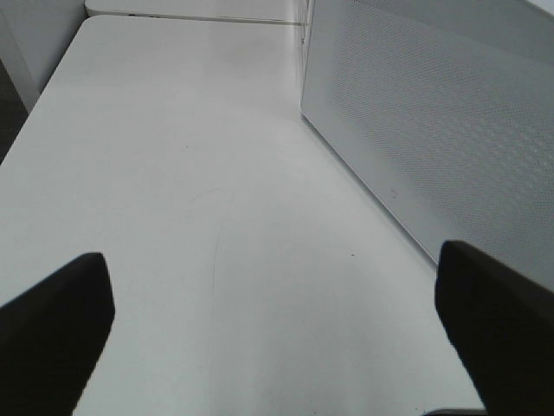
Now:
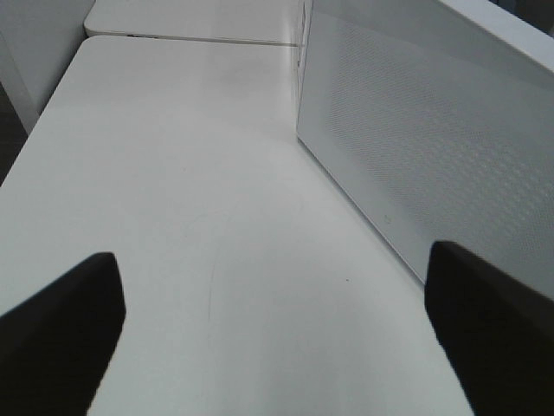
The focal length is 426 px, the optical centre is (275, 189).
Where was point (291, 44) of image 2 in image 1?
[295, 23]
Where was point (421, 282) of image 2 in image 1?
[429, 257]
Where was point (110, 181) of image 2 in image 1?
[112, 159]
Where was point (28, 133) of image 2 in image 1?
[27, 111]
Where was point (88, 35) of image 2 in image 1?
[89, 14]
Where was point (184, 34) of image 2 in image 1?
[186, 13]
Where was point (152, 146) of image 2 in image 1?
[154, 124]
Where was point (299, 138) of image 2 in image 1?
[303, 115]
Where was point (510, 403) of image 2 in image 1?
on the gripper
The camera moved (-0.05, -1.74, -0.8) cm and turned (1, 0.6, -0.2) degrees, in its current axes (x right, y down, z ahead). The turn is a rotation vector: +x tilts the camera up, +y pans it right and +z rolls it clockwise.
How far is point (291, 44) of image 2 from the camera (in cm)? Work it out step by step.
In image 1: (295, 23)
Lens distortion: small
Corrected for the turn = (295, 23) rotated by (-1, -0.6, 0.2) degrees = (291, 32)
Parallax in y = 32 - 44 = -12 px
Pixels from centre = 32 - 189 = -157 px
Depth = (focal length · move down - pixels from centre · move ahead) / parallax = (426 · (-1.74) - (-157) · (-0.8)) / (-12) = (-741.24 - 125.6) / (-12) = -866.84 / (-12) = 72.2 cm
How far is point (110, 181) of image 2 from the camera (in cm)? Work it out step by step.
In image 1: (112, 159)
Lens distortion: small
Corrected for the turn = (112, 159) rotated by (-1, -0.6, 0.2) degrees = (107, 166)
Parallax in y = 166 - 181 = -15 px
Pixels from centre = 166 - 189 = -23 px
Depth = (focal length · move down - pixels from centre · move ahead) / parallax = (426 · (-1.74) - (-23) · (-0.8)) / (-15) = (-741.24 - 18.4) / (-15) = -759.64 / (-15) = 50.6 cm
